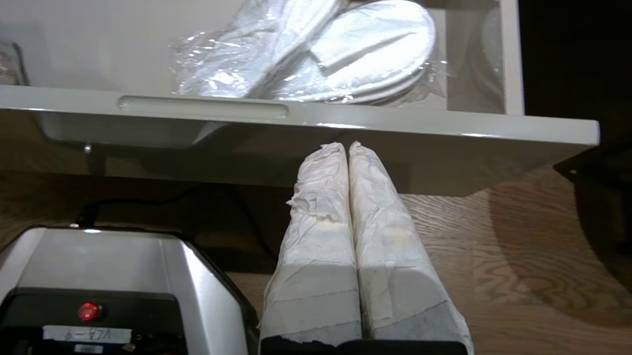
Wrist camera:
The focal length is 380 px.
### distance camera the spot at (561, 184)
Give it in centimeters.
approx. 87.2 centimeters

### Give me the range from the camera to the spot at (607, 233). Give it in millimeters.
approx. 861 millimeters

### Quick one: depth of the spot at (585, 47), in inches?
approx. 37.6 inches

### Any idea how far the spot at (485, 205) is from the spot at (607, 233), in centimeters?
approx. 29.0 centimeters

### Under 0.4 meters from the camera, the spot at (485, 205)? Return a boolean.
false

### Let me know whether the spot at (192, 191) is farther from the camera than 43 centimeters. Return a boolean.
true

